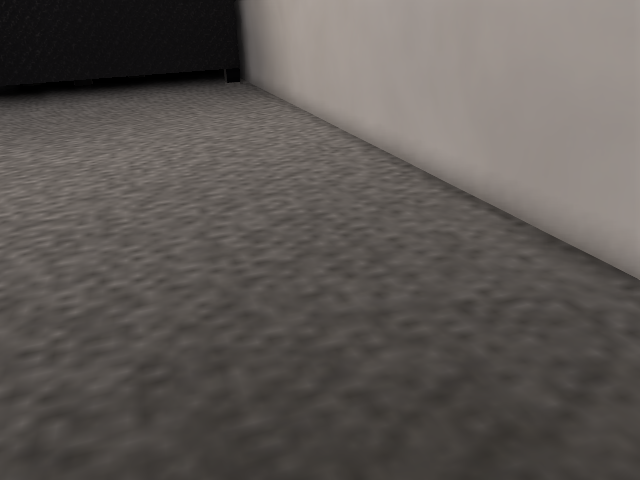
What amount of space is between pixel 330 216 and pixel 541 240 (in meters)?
0.244

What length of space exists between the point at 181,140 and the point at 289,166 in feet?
1.101

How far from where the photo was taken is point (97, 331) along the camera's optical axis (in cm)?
44.3

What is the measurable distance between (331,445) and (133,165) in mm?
750

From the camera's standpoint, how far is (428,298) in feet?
1.541

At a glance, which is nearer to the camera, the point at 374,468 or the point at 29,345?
the point at 374,468

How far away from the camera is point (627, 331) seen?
41.0 centimetres

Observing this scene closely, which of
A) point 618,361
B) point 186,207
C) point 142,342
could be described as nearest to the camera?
point 618,361

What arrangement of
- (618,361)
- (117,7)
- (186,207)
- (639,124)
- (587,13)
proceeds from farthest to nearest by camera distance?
1. (117,7)
2. (186,207)
3. (587,13)
4. (639,124)
5. (618,361)

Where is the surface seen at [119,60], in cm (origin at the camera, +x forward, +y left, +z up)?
(186.8, 69.9, 62.6)

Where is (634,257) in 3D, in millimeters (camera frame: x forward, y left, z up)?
(486, -285, -16)

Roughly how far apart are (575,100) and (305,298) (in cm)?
32.5

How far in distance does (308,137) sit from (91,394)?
0.794 metres

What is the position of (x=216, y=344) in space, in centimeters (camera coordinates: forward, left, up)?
(41.8, 8.1, -8.2)

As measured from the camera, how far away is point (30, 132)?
1265 mm

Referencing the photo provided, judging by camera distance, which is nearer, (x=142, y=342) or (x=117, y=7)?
(x=142, y=342)

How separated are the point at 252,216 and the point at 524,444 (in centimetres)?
44.6

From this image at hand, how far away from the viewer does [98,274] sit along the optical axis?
21.36 inches

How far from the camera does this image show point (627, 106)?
0.467 metres

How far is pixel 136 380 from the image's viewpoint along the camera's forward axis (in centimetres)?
38.1

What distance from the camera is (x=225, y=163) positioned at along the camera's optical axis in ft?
3.034

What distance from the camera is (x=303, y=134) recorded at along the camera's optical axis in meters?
1.114

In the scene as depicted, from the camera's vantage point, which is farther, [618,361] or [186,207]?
[186,207]
